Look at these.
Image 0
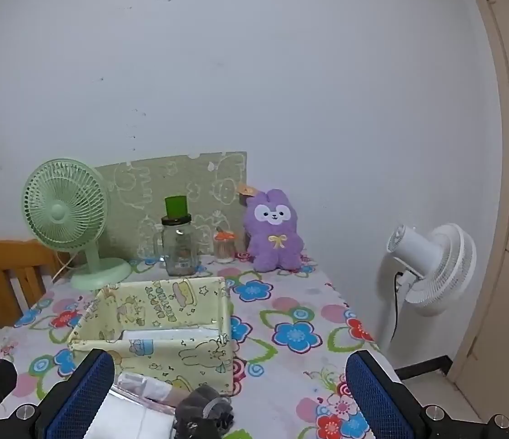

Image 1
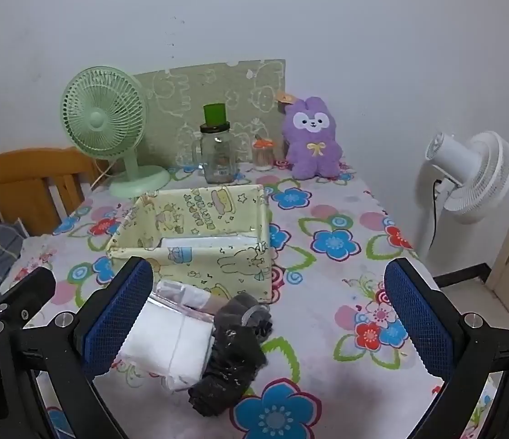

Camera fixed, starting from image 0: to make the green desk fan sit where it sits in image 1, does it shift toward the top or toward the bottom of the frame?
toward the top
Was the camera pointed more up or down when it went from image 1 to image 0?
up
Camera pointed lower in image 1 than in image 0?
yes
